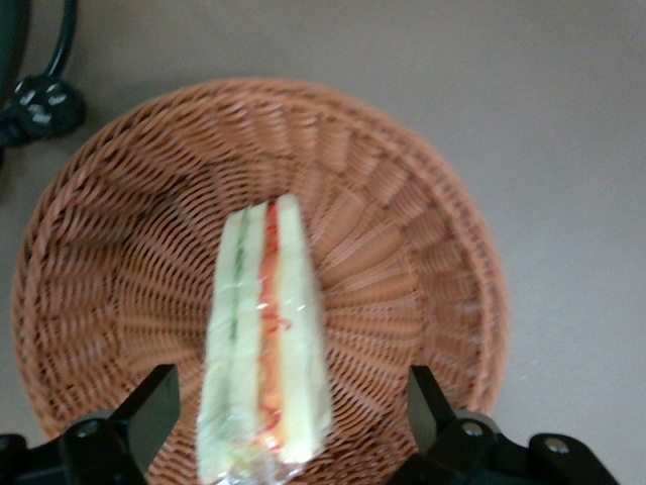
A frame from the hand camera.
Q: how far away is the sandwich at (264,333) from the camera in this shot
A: about 18.9 centimetres
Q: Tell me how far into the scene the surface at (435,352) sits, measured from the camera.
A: about 25.9 centimetres
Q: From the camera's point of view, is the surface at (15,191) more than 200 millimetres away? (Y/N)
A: Y
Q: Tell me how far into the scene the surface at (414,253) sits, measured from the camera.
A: about 26.0 centimetres
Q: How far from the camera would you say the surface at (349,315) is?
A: about 26.7 centimetres
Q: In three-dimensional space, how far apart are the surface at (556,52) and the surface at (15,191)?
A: about 38.5 centimetres
